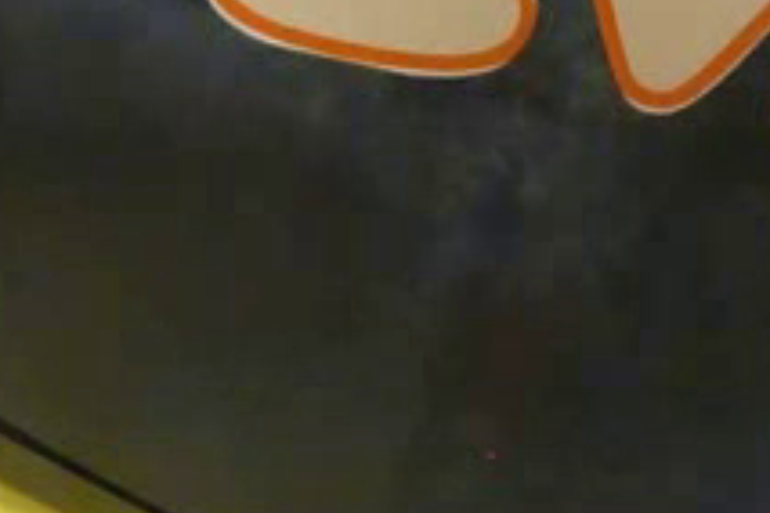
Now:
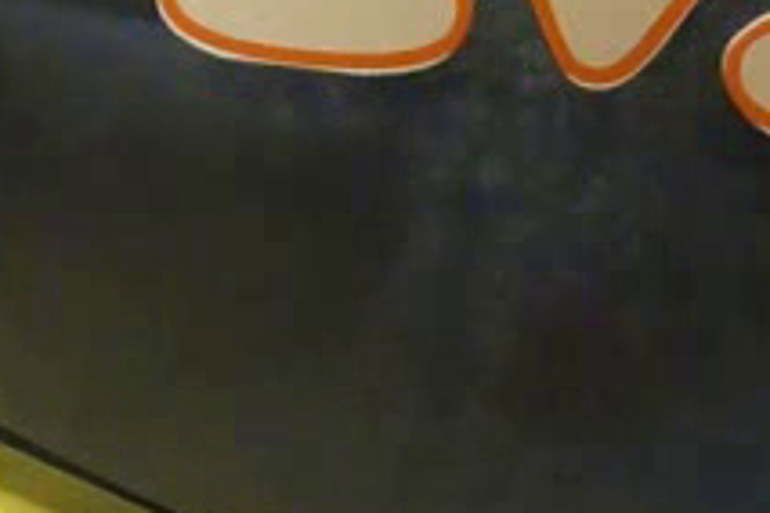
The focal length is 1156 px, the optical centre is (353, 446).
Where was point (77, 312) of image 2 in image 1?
[69, 293]
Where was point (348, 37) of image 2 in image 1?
[401, 35]
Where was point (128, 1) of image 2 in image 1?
out of view
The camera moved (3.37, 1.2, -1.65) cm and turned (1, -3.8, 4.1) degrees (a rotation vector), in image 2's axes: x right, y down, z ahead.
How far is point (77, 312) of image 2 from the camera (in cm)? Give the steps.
In image 1: (69, 293)
Lens distortion: too large to triangulate
Depth: about 58.3 cm
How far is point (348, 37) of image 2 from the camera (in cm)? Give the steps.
In image 1: (401, 35)
Lens distortion: too large to triangulate
Depth: about 43.5 cm
